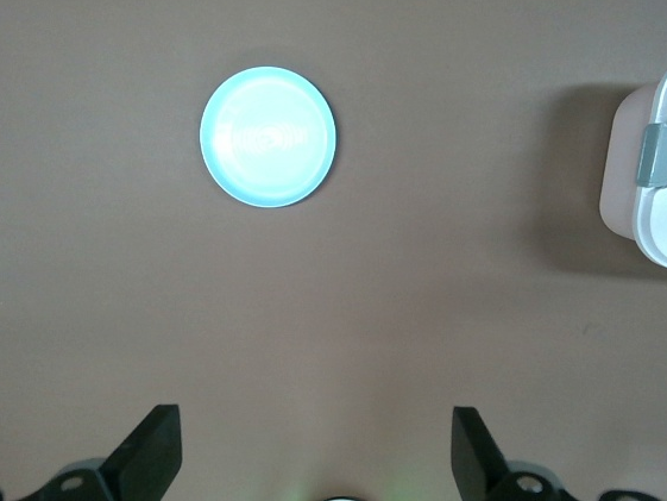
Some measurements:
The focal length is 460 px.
the spot at (652, 421) z distance from camera (millimeters) = 679
the spot at (652, 421) to the spot at (552, 448) dist (millimeters) = 154
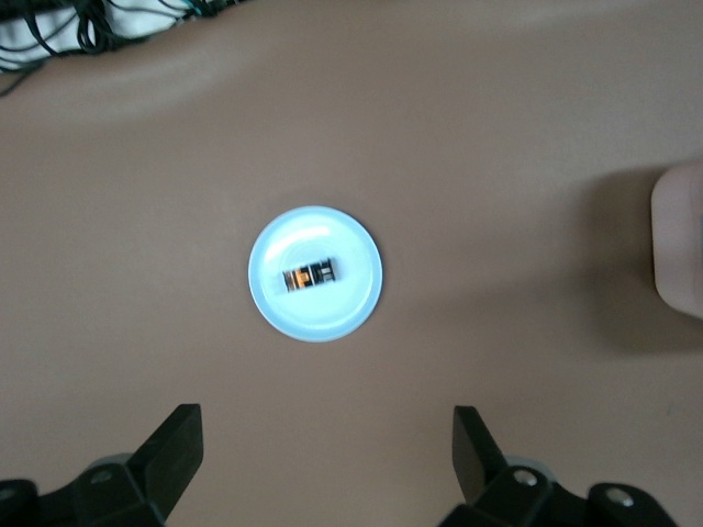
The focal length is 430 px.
the spot at (109, 265) z distance from camera (millimeters) = 622
the spot at (1, 194) to the switch located at (310, 278) dist (millimeters) = 477
